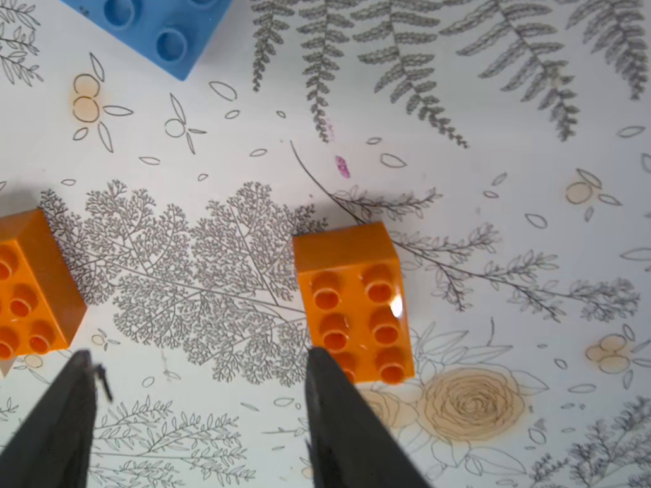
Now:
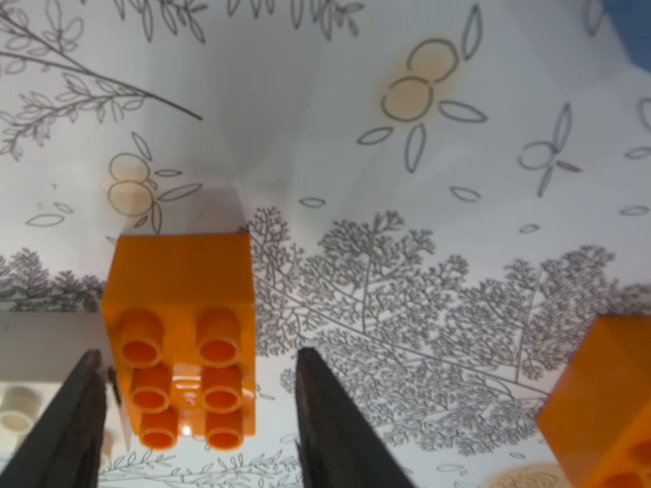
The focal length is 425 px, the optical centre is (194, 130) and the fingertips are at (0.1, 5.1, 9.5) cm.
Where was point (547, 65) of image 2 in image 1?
[145, 75]
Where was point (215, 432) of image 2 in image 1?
[30, 338]
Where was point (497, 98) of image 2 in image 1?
[133, 98]
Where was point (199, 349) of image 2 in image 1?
out of view
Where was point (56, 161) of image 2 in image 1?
out of view
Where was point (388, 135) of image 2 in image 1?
[87, 132]
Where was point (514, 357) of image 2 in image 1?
[261, 282]
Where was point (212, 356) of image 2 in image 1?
out of view
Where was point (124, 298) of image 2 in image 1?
out of view
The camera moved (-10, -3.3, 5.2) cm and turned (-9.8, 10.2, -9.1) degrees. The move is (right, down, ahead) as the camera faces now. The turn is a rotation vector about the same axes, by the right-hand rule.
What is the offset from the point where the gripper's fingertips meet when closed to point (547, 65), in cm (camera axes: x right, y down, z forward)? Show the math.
Match in image 1: (145, 75)
Lens distortion: small
Corrected for the turn = (145, 75) rotated by (9.8, -10.2, 9.1) degrees = (79, -19)
Shift in x = 79 - 547 = -468 px
Pixels from centre = 79 - 194 = -115 px
Depth = (focal length · move right - pixels from centre · move ahead) / shift = (425 · (-10) - (-115) · 5.2) / (-468) = (-4250 - (-598)) / (-468) = -3652 / (-468) = 7.8 cm
Right of the camera = (x - centre x) · depth / focal length = (547 - 194) · 7.8 / 425 = 6.5 cm
Down from the camera = (y - centre y) · depth / focal length = (65 - 130) · 7.8 / 425 = -1.2 cm
Offset = (right, down, depth) - fingertips = (6.5, -1.2, 7.8) - (0.1, 5.1, 9.5) = (6.4, -6.3, -1.7) cm
Between the fingers? no
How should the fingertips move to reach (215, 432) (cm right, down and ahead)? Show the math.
Match in image 1: (30, 338)
Lens distortion: small
Corrected for the turn = (30, 338) rotated by (9.8, -10.2, 9.1) degrees = (-77, 234)
Shift in x = -77 - 215 = -292 px
Pixels from centre = -77 - 194 = -271 px
Depth = (focal length · move right - pixels from centre · move ahead) / shift = (425 · (-10) - (-271) · 5.2) / (-292) = (-4250 - (-1409.2)) / (-292) = -2840.8 / (-292) = 9.7 cm
Right of the camera ≈ 0.5 cm
Down from the camera ≈ 6.5 cm
Offset = (right, down, depth) - fingertips = (0.5, 6.5, 9.7) - (0.1, 5.1, 9.5) = (0.4, 1.4, 0.2) cm
Between the fingers? maybe
